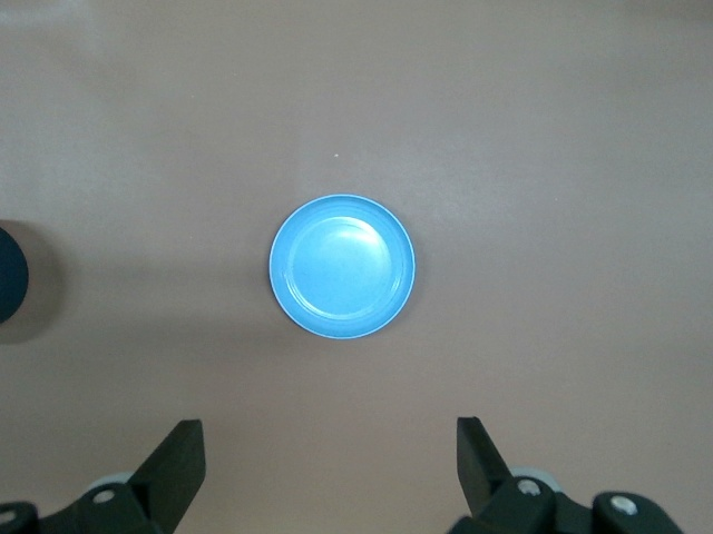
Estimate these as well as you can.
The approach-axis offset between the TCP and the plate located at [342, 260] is 44.3 cm.
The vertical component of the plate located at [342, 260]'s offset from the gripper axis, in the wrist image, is 2.0 cm up.
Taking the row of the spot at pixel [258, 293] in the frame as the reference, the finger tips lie below it.
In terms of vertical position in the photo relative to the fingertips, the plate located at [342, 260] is further up.
